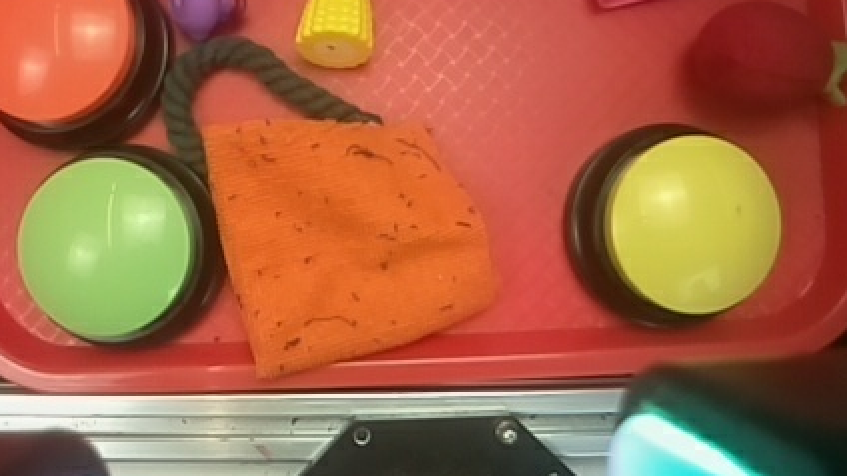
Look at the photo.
A grasp on the yellow button requires a jaw opening of about 7.0 cm.
